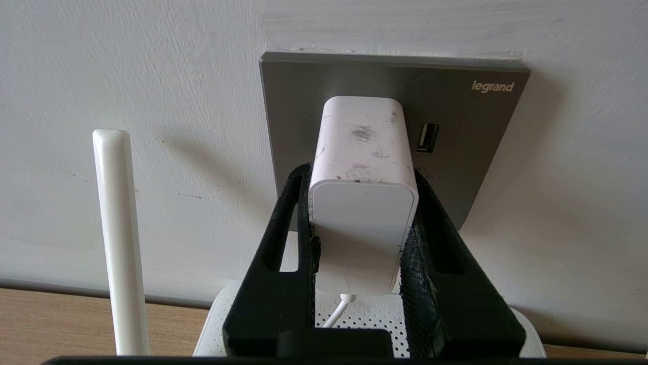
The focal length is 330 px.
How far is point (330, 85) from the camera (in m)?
0.123
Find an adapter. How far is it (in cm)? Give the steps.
Pixel: (362, 203)
Opposite edges: (308, 199), (418, 199)
Size in the image = 418 - 308 = 110 px
Physical size ~ 3.1 cm
Distance = focal length * physical size / size in the image = 330 * 3.1 / 110 = 9.3 cm
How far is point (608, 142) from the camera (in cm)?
15.0
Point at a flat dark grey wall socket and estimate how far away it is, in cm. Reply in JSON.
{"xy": [471, 152], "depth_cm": 13.8}
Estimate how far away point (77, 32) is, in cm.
13.1
